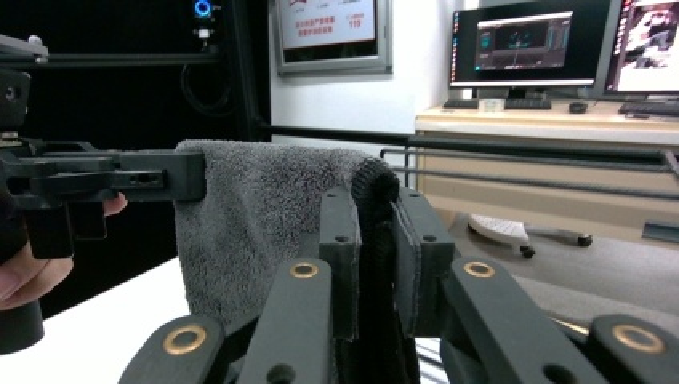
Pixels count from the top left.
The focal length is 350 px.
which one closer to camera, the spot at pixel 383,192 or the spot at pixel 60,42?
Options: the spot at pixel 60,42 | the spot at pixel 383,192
the spot at pixel 383,192

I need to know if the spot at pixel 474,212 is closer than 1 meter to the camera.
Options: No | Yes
No

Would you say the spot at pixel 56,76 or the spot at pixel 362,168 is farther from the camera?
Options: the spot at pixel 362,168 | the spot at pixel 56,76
the spot at pixel 56,76

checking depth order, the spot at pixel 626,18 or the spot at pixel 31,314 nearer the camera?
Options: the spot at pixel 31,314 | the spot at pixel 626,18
the spot at pixel 31,314

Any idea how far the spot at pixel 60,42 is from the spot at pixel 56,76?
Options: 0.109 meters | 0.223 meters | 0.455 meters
0.109 meters

